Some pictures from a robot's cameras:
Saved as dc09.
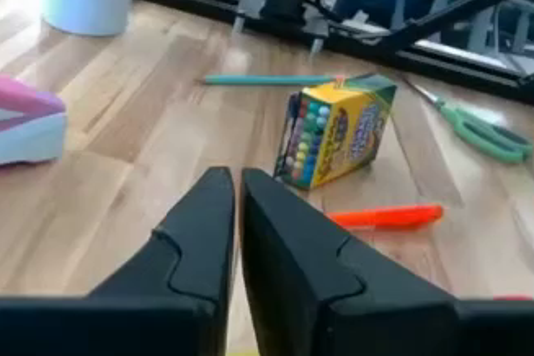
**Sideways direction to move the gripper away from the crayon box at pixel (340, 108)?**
left

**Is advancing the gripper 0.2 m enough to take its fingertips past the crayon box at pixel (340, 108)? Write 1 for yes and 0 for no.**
0

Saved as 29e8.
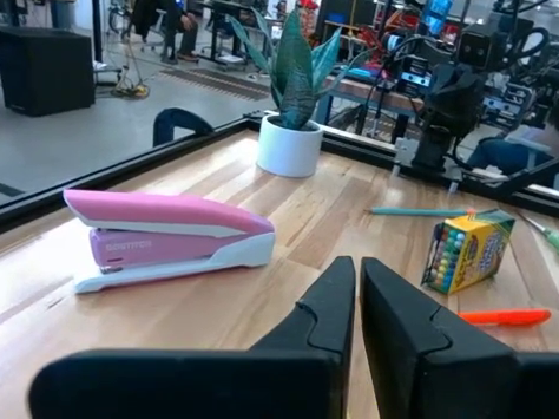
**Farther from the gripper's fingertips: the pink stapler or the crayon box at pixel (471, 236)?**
the crayon box

